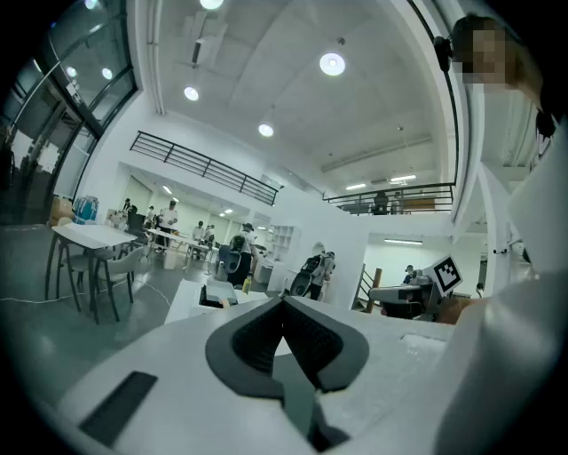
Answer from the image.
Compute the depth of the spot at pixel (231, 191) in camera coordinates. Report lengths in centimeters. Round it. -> 491 cm
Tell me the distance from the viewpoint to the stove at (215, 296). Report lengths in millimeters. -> 605 mm
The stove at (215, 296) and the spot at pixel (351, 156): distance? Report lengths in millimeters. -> 7274 mm
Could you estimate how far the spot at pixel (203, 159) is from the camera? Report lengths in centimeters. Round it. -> 440 cm
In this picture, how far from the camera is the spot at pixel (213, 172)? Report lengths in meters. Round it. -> 4.64 m
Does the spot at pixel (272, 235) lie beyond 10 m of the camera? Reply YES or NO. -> NO
